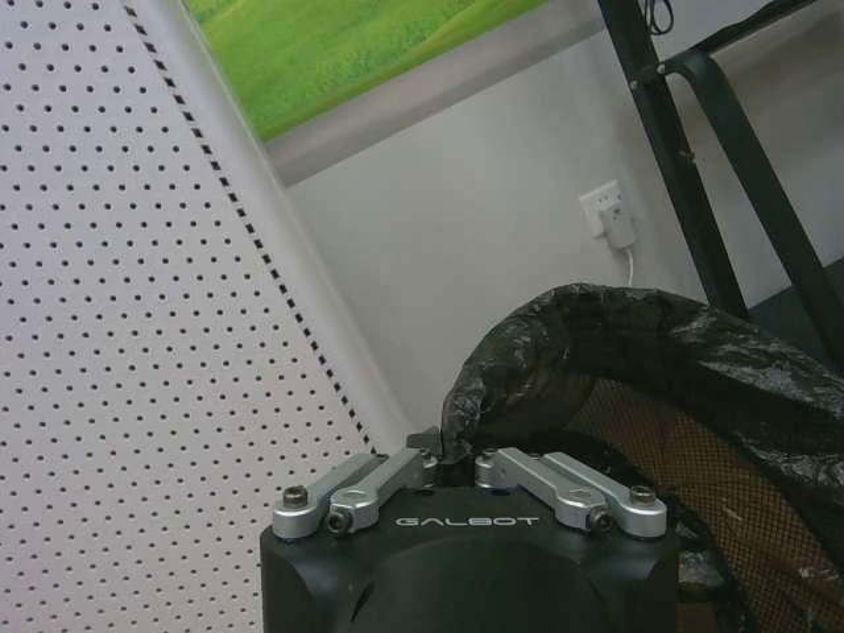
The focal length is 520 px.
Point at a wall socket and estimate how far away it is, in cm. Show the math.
Pixel: (599, 201)
Edges: (586, 216), (620, 202)
Span in pixels = sqrt((620 - 586)^2 + (216 - 202)^2) = 37 px
Actual span ≈ 6.8 cm
Distance from the camera = focal length * actual span / span in pixels = 520 * 6.8 / 37 = 95.6 cm
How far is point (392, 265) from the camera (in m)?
0.971
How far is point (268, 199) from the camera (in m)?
0.453
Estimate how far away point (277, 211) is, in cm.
45.9
